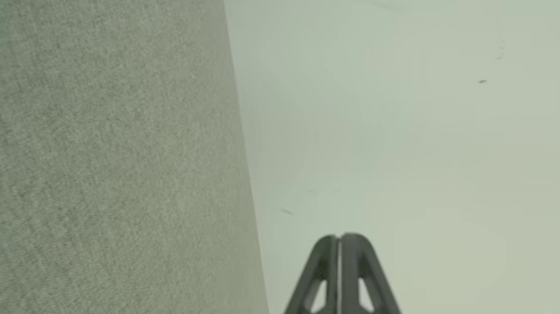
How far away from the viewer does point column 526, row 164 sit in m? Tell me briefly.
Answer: About 0.515 m from the camera.
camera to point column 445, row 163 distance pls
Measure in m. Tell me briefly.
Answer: 0.528 m or so.
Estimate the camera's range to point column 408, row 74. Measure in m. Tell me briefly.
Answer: Around 0.516 m.
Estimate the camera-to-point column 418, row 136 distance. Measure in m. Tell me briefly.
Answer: About 0.527 m.
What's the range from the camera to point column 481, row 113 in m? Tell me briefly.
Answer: That's 0.511 m.
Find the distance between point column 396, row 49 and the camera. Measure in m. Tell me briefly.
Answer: It's 0.514 m away.
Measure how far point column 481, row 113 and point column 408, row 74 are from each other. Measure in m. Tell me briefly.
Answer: Roughly 0.089 m in a straight line.
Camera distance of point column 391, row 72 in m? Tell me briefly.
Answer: It's about 0.519 m away.
